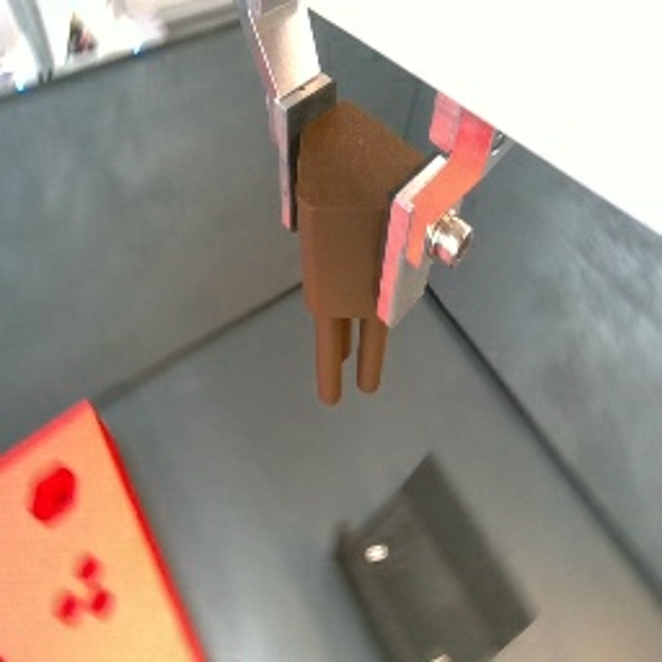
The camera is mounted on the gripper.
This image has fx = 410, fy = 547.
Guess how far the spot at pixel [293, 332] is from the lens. Around 448 millimetres.
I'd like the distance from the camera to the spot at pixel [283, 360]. Somewhere near 431 millimetres.
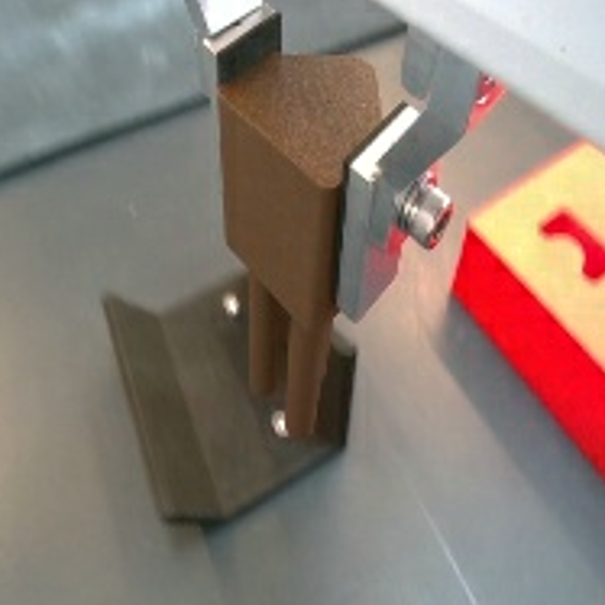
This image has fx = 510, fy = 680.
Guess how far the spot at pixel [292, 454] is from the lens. Around 286 millimetres.
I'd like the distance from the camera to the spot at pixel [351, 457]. Somewhere near 292 millimetres.
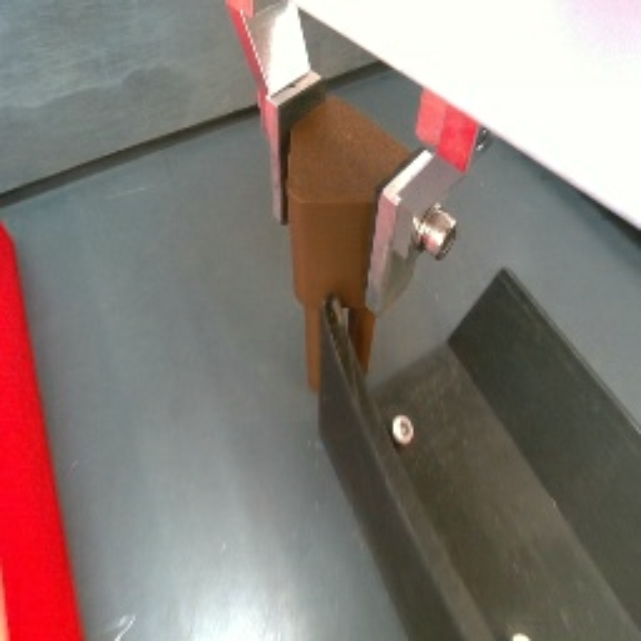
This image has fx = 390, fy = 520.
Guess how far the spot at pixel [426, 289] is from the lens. Around 233 millimetres.
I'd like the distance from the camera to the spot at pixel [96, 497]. Somewhere near 177 millimetres.
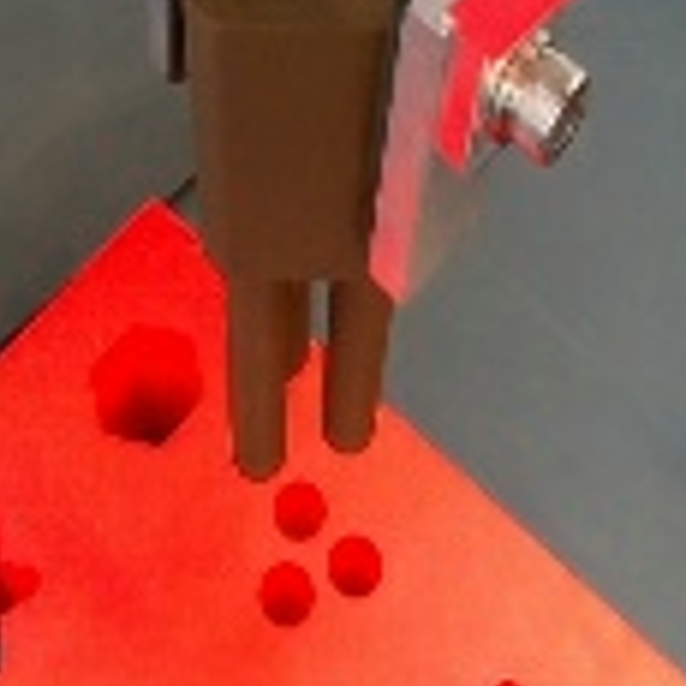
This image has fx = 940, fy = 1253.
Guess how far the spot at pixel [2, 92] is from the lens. Around 337 millimetres.
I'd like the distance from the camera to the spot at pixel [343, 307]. Somewhere near 169 millimetres.
